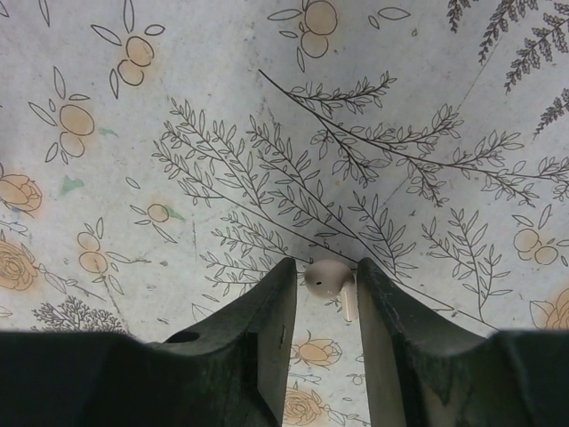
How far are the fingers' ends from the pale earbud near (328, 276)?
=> 0.5 centimetres
